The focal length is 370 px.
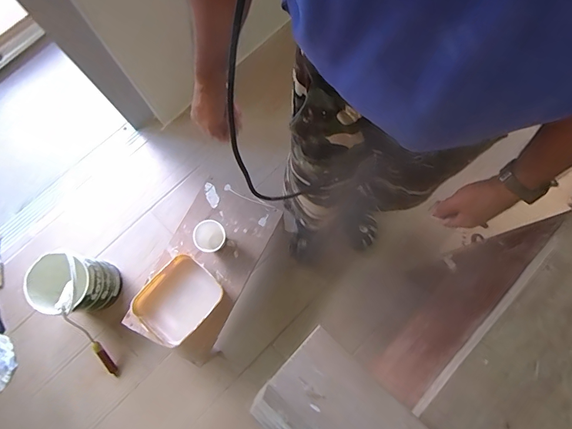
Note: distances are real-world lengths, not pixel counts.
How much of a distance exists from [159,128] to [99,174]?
0.851 feet

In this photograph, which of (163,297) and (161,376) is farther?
(161,376)

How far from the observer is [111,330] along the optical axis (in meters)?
1.17

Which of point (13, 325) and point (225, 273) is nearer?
point (225, 273)

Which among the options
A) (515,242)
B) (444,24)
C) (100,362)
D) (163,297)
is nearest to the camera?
(444,24)

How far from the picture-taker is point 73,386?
114.1cm

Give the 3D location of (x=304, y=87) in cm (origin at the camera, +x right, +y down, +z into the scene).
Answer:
(2.6, -18.2, 53.3)

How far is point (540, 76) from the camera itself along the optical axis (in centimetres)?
26.6

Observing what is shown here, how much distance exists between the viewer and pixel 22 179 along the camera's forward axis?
1367mm

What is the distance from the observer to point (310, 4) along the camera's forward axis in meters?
0.27

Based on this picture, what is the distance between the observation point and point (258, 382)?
3.746ft

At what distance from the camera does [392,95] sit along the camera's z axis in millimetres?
345

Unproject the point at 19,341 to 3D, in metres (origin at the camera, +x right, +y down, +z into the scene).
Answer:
(-0.828, 0.394, 1.173)

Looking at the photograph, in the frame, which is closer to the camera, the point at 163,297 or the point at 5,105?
the point at 163,297

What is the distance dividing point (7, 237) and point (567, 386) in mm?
1481

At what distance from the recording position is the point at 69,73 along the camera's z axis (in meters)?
1.40

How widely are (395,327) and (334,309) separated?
192 mm

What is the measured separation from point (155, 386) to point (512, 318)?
104.7cm

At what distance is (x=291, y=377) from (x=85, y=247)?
3.442ft

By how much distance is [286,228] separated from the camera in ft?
3.95

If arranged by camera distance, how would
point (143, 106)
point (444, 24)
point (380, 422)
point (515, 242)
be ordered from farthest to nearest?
point (143, 106)
point (515, 242)
point (380, 422)
point (444, 24)

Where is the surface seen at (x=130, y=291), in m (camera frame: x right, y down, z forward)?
(-0.497, 0.246, 1.203)

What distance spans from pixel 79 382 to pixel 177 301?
50.9 cm
